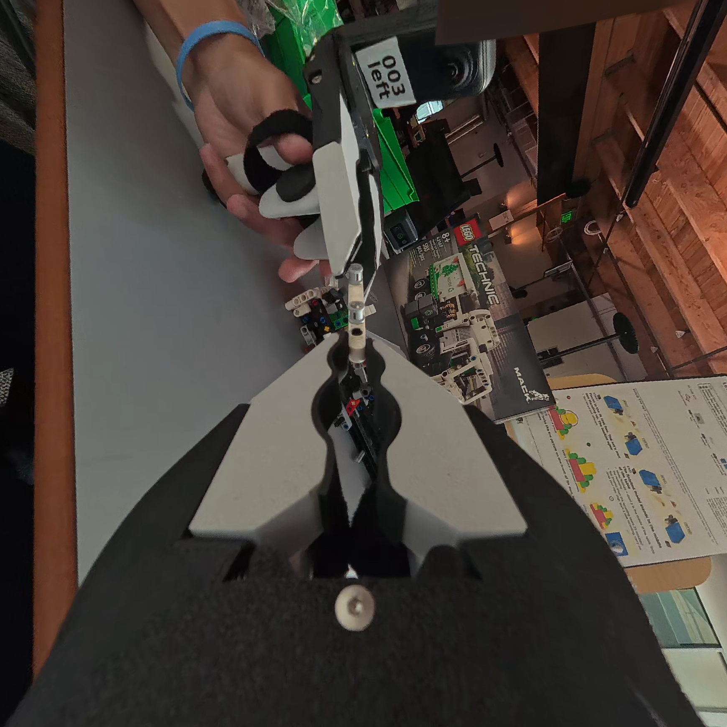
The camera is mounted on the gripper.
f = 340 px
Operator: Tell me how far into the scene the blue wristband at <212, 28> sits, measured from the camera. I need it in cm. Round it.
Robot: 22 cm
Operator: Tell me if the surface at <685, 505> is farther away than the surface at <300, 279>. Write 1 for yes and 0 for no.
Robot: 1
Operator: Taking 53 cm as the threshold, is the surface at <142, 169> beyond it from the camera? Write 1 for yes and 0 for no.
Robot: 0
Operator: Give the 3D distance separating the surface at <297, 98> and the blue wristband at <212, 28>. I need it in cm. Round it.
Robot: 7 cm
Operator: Is it the surface at <660, 400> or the surface at <462, 74> that's closer to the camera?
Robot: the surface at <462, 74>
